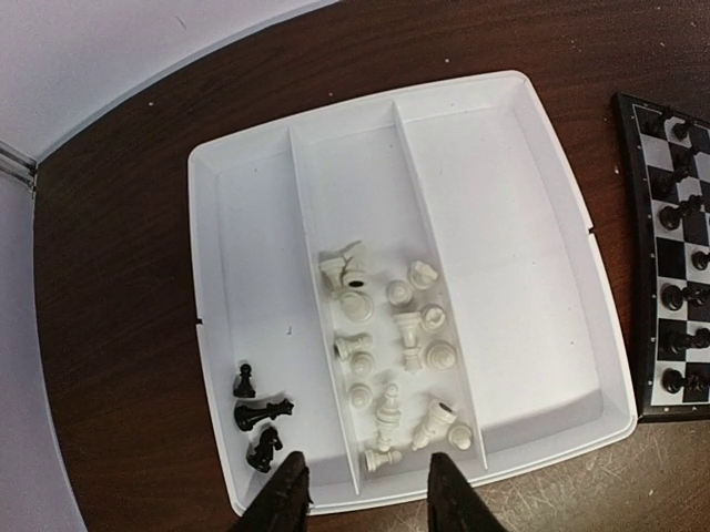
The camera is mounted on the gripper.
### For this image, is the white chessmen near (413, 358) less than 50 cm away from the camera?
yes

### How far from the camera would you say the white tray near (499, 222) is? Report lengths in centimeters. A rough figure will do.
about 26 cm

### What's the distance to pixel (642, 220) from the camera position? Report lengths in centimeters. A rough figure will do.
about 23 cm

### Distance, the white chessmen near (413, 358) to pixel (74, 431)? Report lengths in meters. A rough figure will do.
about 0.33 m

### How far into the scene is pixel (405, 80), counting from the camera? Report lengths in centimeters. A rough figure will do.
about 30 cm

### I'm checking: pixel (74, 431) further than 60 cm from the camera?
no

